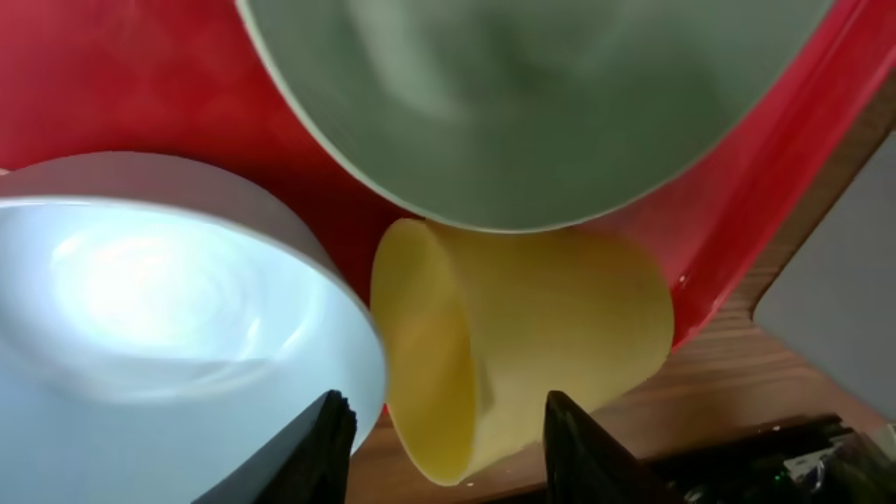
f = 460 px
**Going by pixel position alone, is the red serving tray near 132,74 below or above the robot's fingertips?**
above

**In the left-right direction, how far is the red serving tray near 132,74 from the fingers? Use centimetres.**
left: 7.3 centimetres

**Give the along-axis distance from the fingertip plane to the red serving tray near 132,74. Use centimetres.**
4.1 centimetres

